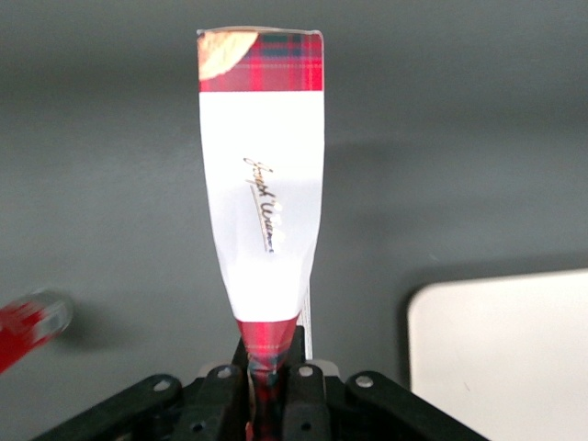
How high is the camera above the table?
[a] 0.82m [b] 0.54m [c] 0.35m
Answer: [c]
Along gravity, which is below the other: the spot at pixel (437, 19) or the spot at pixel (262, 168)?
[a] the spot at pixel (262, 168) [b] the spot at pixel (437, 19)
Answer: [b]
